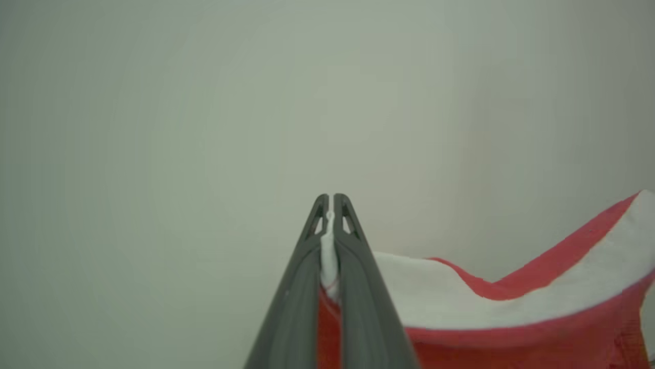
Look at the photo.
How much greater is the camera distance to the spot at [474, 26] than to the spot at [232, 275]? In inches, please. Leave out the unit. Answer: 5.3
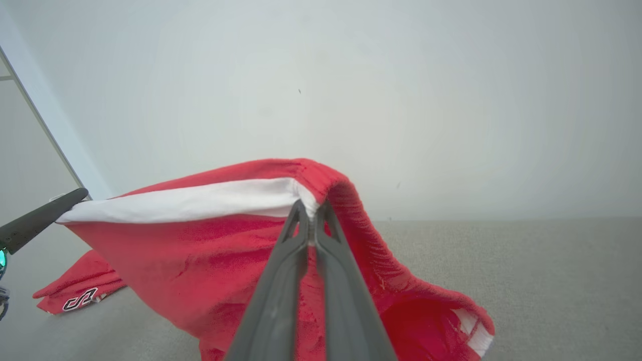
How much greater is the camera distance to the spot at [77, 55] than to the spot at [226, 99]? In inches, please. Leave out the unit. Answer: 4.6
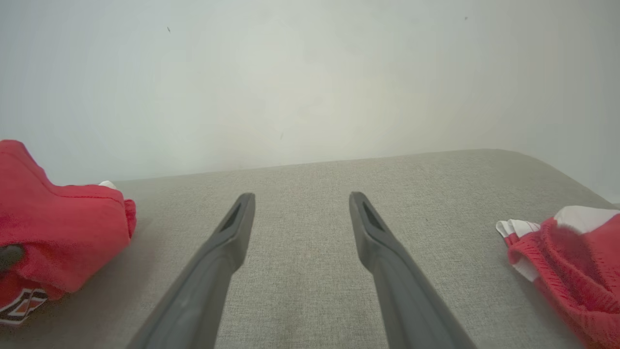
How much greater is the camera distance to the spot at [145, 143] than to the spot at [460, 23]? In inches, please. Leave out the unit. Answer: 6.0
